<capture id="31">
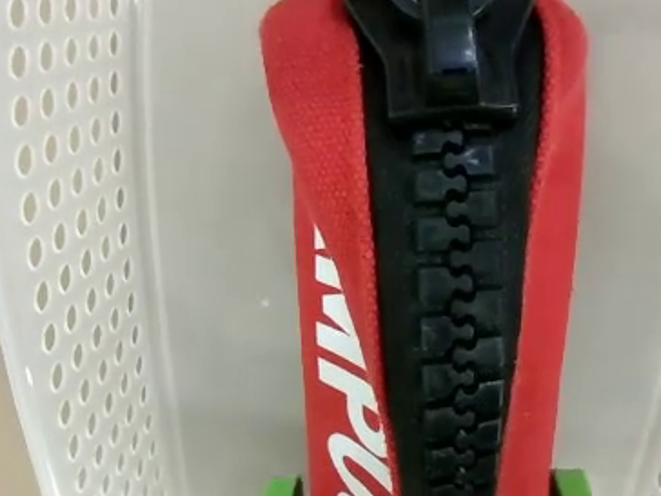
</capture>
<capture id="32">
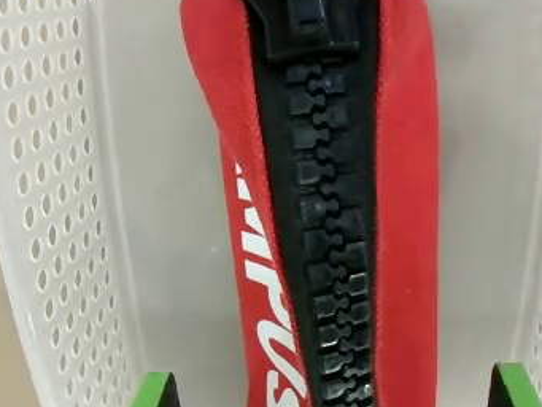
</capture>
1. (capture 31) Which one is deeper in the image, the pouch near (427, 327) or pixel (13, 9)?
pixel (13, 9)
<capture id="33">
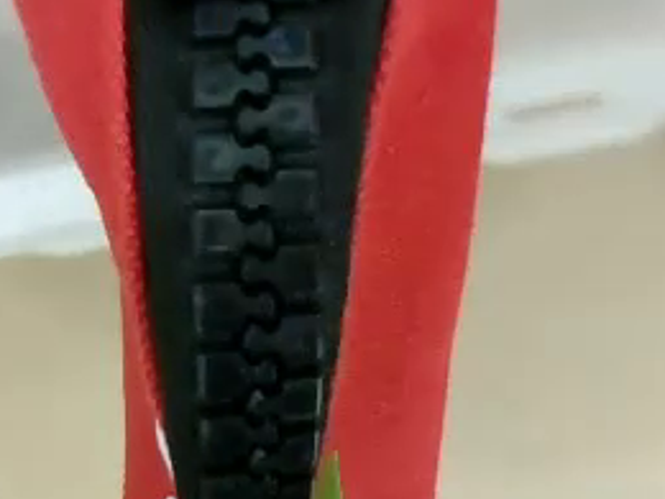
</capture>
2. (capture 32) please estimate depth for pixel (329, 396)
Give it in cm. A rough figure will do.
15
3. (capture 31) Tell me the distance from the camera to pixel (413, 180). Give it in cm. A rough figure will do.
10
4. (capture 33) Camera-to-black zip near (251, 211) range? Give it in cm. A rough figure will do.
9
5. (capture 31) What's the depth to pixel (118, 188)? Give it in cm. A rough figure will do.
20
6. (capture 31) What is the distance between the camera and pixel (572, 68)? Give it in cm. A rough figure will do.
11
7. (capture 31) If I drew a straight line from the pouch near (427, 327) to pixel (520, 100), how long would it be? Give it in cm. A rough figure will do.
4
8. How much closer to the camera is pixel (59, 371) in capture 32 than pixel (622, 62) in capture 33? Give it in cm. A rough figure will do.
27
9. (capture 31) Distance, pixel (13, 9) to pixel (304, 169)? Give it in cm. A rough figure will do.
9
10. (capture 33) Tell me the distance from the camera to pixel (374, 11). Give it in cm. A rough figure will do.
9
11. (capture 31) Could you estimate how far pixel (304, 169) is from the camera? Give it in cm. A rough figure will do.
11
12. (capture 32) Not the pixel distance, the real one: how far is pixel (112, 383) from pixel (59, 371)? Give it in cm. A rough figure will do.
5
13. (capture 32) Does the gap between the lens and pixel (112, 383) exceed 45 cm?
No.
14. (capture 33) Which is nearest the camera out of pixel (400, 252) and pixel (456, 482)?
pixel (400, 252)
